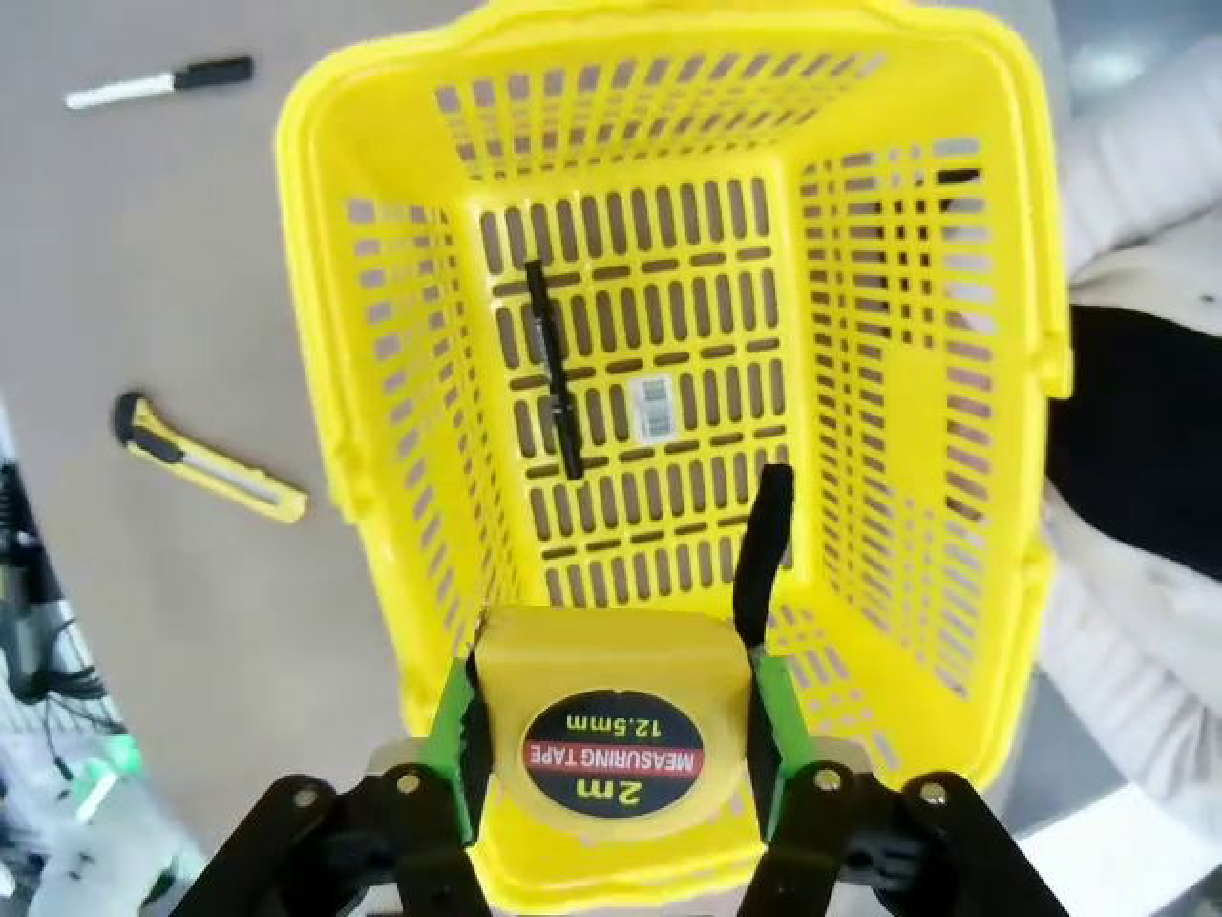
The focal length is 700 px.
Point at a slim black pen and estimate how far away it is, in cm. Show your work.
Pixel: (554, 373)
Edge pixels: (531, 261), (577, 478)
Size in pixels = sqrt((577 - 531)**2 + (478 - 261)**2) = 222 px
Physical size ~ 12.4 cm
Distance = focal length * physical size / size in pixels = 700 * 12.4 / 222 = 39.1 cm
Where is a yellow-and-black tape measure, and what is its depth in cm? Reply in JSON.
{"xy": [613, 736], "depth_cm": 12.7}
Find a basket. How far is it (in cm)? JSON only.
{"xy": [380, 400], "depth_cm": 21.8}
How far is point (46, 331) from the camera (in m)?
0.338
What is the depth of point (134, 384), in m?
0.359
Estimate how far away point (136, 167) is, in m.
0.318
